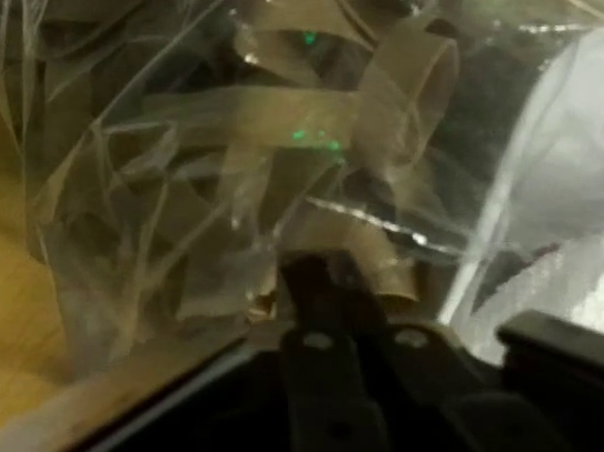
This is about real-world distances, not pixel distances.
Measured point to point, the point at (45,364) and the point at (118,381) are 14 in apart.
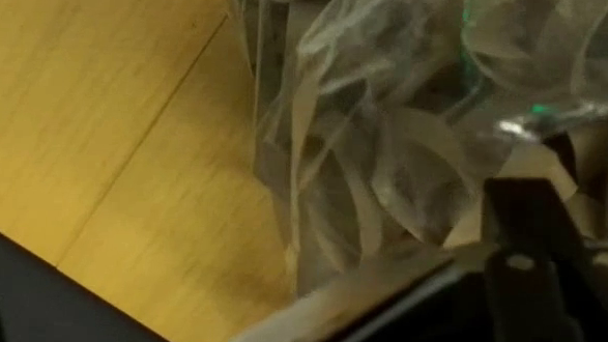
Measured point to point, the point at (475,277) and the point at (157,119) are 13 in apart.
